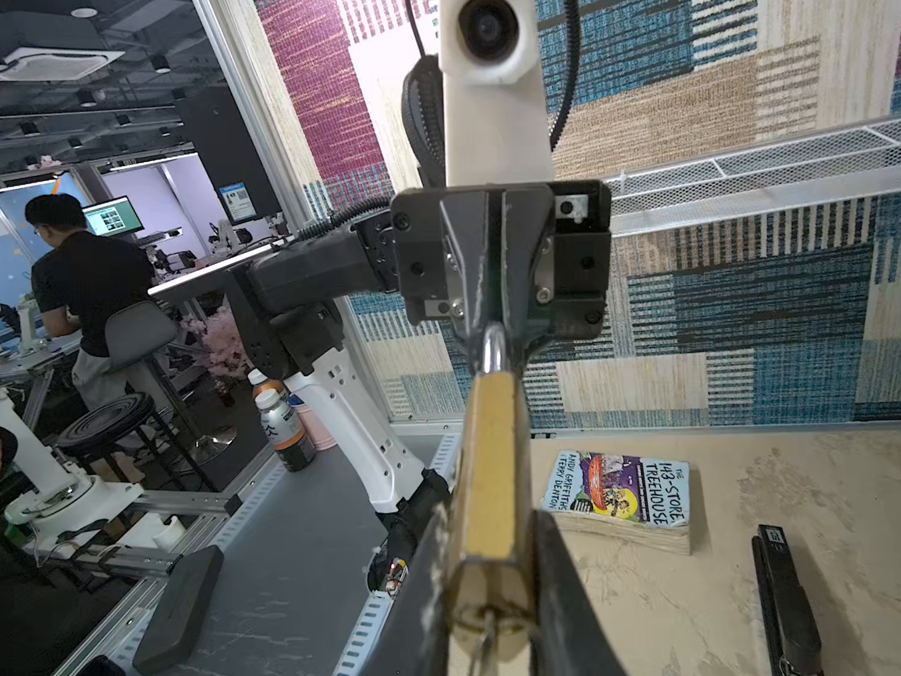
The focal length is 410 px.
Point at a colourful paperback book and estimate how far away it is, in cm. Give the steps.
Position in the image: (607, 492)
Endpoints: (546, 491), (688, 507)
Size in pixels = sqrt((688 - 546)^2 + (507 - 491)^2) = 143 px
Physical size: about 19.0 cm
Distance from the camera = focal length * physical size / size in pixels = 410 * 19.0 / 143 = 54.5 cm
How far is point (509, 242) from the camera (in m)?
0.148
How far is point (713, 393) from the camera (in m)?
0.704
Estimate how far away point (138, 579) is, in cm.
72.3
